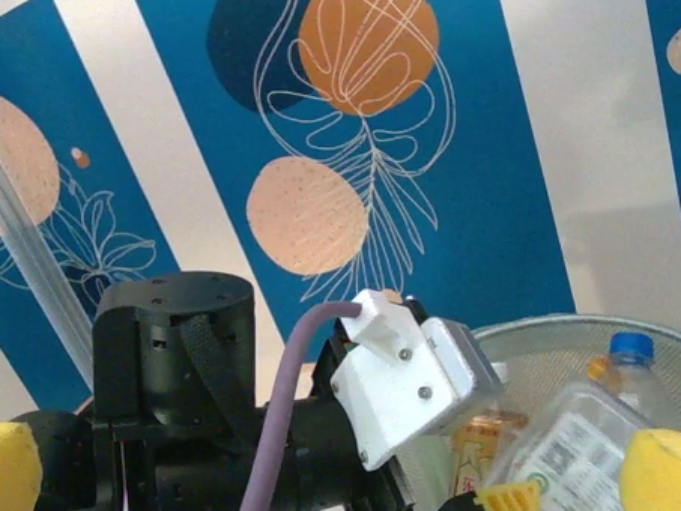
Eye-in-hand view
What's the distance from my viewpoint to the point at (653,399)? Answer: approximately 45.0 cm
What's the distance from my viewpoint to the point at (367,149)? Answer: approximately 70.9 cm
Along the viewing direction, how far away is the point at (478,9)? Answer: approximately 59.8 cm
Assess if the point at (298,59) is at a larger distance from the camera than the point at (552,487). Answer: yes
Where along the depth axis is the point at (242,377), counting from the camera? Answer: approximately 25.6 cm
Q: distance between the point at (298,59) and the point at (140,42)? Answer: approximately 21.9 cm
Could you check if the point at (140,42) is closer to the camera than 49 cm? Answer: no
